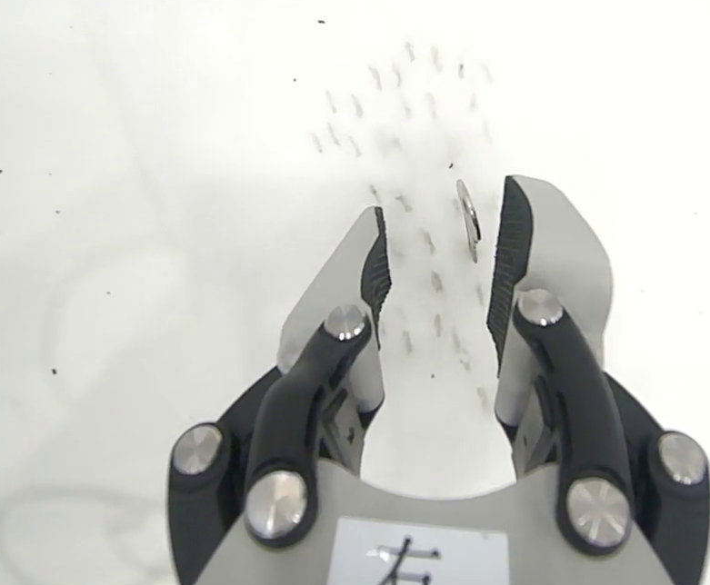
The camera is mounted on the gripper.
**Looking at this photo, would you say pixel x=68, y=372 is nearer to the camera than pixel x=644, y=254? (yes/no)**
no

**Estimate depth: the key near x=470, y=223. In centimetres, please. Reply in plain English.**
Estimated at 14.2 centimeters.

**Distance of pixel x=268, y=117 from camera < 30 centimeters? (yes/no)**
yes

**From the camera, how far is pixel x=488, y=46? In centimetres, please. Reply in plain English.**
About 12.8 centimeters.

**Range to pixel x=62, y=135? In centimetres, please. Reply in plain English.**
The camera is 14.7 centimeters from pixel x=62, y=135.

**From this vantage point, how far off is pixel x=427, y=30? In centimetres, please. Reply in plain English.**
Pixel x=427, y=30 sits about 12.8 centimeters away.

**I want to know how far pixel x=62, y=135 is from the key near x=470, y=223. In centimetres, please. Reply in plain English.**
They're about 14.0 centimeters apart.

